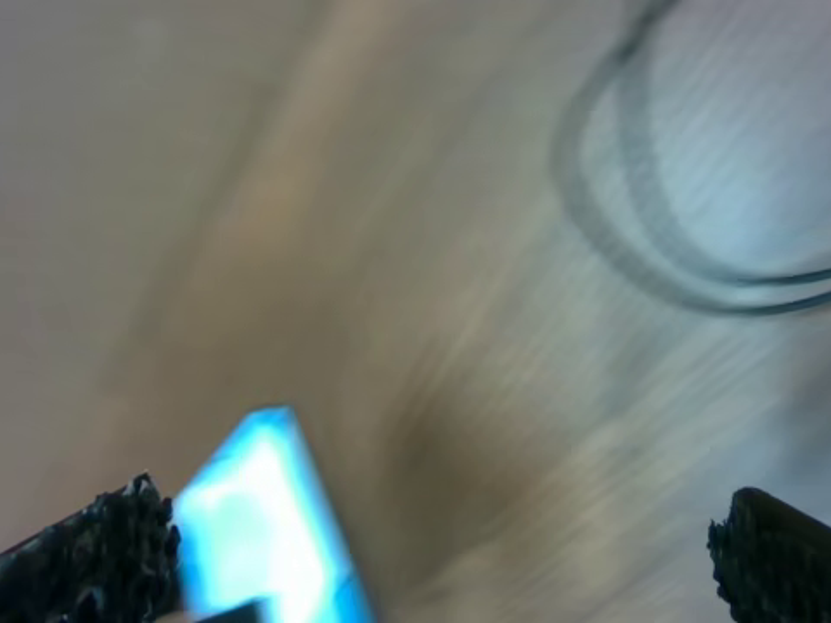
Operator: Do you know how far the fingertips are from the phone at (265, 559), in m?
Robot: Around 0.174 m, I'd say.
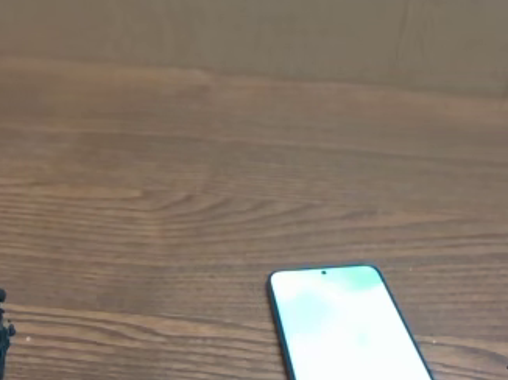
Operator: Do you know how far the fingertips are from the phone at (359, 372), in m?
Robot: Around 0.203 m, I'd say.
